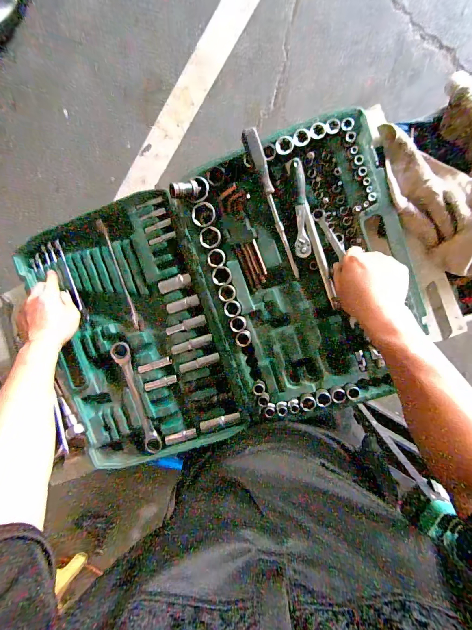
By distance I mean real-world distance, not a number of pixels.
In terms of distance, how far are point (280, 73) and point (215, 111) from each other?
0.29 meters

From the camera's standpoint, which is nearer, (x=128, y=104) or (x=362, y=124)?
(x=362, y=124)

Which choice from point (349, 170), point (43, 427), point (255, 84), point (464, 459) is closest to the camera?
point (464, 459)

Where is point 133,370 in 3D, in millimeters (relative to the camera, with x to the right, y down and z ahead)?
(-185, 100, 514)

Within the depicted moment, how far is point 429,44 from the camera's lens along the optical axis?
1.06m

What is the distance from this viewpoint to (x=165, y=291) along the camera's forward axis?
0.50 metres

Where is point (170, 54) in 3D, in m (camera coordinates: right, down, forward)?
(-0.283, -1.122, 1.234)

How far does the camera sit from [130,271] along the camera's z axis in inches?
19.59

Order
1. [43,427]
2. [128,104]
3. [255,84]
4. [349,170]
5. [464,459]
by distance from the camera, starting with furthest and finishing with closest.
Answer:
1. [128,104]
2. [255,84]
3. [349,170]
4. [43,427]
5. [464,459]

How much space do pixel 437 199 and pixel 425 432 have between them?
1.059ft

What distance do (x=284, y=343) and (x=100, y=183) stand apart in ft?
3.79

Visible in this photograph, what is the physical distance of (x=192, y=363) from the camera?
1.649ft

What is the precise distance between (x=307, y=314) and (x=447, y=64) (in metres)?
1.24

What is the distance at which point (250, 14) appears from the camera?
1086mm

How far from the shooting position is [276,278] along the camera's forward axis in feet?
1.55

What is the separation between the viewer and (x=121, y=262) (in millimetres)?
497

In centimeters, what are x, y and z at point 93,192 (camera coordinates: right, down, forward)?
(-60.6, -51.9, 121.8)

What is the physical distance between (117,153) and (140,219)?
948 mm

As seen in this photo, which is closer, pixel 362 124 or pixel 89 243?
pixel 362 124

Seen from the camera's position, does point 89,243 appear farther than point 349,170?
Yes

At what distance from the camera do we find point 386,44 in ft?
3.37

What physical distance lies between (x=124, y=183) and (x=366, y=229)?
111.0cm

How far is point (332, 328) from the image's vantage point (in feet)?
1.54
